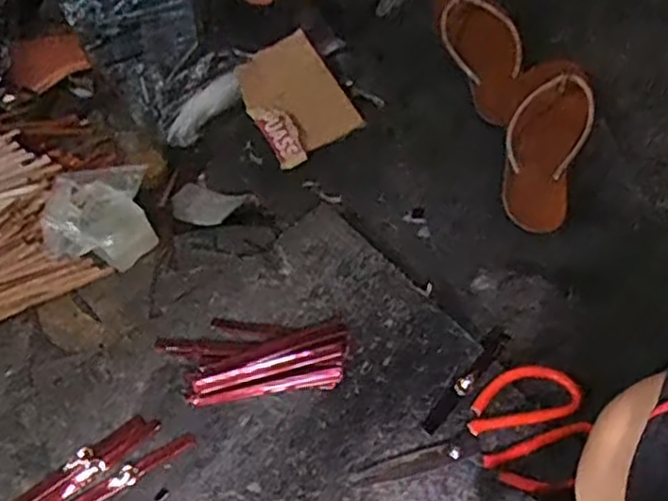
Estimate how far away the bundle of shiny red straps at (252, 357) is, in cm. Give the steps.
Endpoints: (163, 352), (346, 326)
Real size ≈ 18.1 cm
Size in the image = √((346 − 163)² + (352 − 326)²) = 185 px
Focal length ≈ 710 px
Distance from the camera = focal length × real size ÷ size in the image = 710 × 18.1 ÷ 185 = 69.5 cm
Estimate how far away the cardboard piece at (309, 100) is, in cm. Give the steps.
Endpoints: (264, 49), (323, 146)
Real size ≈ 14.4 cm
Size in the image = √((323 − 264)² + (146 − 49)²) = 114 px
Distance from the camera = focal length × real size ÷ size in the image = 710 × 14.4 ÷ 114 = 89.7 cm
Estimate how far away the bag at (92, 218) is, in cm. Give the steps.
Endpoints: (42, 238), (158, 238)
Real size ≈ 13.5 cm
Size in the image = 158 − 42 = 116 px
Distance from the camera = focal length × real size ÷ size in the image = 710 × 13.5 ÷ 116 = 82.6 cm
